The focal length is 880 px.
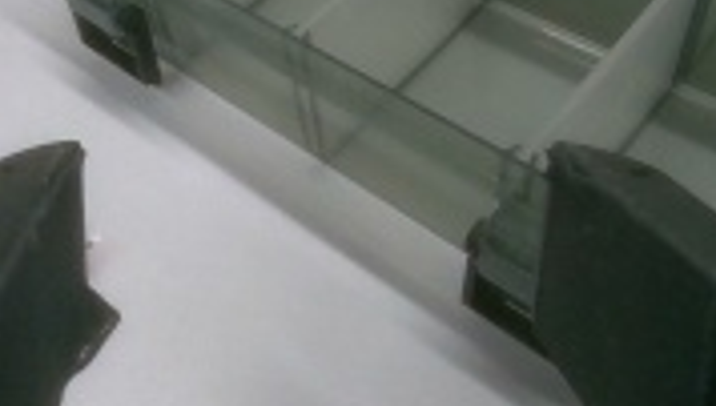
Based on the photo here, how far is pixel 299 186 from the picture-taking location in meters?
0.199

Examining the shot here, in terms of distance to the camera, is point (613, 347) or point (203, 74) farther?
point (203, 74)

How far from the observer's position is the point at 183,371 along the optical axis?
17.8cm

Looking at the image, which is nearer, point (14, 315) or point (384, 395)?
point (14, 315)

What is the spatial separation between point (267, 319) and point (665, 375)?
114 mm

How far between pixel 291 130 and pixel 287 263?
3.0cm

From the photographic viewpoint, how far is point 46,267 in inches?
3.18

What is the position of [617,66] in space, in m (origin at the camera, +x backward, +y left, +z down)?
(-0.156, -0.044, -0.024)

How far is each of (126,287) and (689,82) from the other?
0.430 ft

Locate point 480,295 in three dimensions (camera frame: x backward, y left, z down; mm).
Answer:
(-169, -22, 17)

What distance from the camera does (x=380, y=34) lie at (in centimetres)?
18.6

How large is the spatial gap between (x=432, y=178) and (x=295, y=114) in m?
0.037

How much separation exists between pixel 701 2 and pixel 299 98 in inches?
3.14

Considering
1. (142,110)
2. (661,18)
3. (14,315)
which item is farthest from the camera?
(142,110)

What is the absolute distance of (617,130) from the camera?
184 millimetres

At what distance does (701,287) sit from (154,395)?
0.126m

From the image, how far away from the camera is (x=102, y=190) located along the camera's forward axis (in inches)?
7.97

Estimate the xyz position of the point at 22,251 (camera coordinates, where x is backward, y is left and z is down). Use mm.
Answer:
(-74, 29, 4)

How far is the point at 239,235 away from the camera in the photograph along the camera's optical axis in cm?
19.3

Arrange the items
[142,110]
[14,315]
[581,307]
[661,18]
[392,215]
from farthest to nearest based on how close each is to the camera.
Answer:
[142,110], [392,215], [661,18], [581,307], [14,315]

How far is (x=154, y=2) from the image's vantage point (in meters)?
0.190

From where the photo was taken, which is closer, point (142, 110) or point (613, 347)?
point (613, 347)

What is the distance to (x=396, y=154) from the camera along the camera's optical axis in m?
0.167
